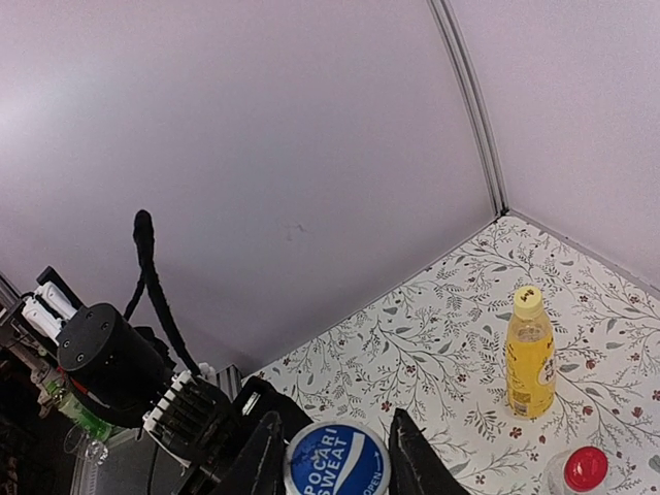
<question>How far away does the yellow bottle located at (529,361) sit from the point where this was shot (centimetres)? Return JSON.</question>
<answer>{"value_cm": 32.0}</answer>
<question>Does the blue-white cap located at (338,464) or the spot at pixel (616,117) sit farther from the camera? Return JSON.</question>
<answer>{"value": "spot at pixel (616,117)"}</answer>
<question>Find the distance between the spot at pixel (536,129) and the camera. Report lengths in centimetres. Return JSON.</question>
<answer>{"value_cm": 54.5}</answer>
